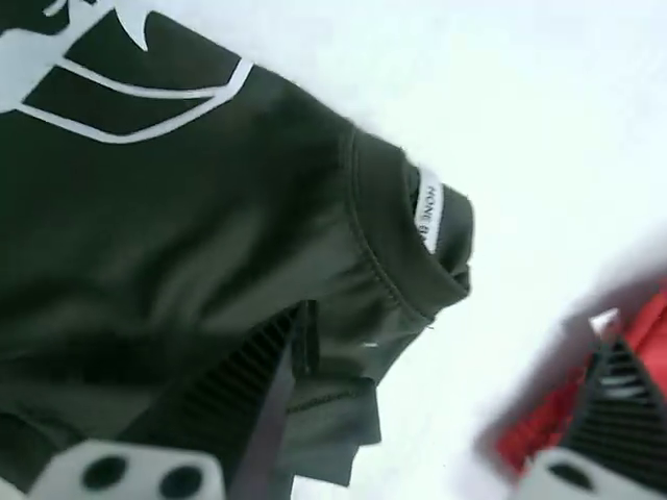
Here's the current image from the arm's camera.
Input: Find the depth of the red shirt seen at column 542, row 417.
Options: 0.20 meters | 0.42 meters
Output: 0.20 meters
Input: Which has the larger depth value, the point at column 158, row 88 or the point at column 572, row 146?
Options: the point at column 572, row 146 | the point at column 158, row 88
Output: the point at column 572, row 146
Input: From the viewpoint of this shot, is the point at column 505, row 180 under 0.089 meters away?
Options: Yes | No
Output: No
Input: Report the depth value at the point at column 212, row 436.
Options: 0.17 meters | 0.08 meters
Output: 0.08 meters
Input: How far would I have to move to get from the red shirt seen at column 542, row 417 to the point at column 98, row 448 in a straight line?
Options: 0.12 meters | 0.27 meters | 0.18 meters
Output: 0.18 meters
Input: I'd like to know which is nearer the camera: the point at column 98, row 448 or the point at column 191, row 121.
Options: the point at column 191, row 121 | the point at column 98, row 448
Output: the point at column 98, row 448
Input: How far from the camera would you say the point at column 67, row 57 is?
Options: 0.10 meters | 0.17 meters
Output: 0.17 meters
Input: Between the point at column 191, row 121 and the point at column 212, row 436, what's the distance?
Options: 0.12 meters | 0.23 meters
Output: 0.12 meters
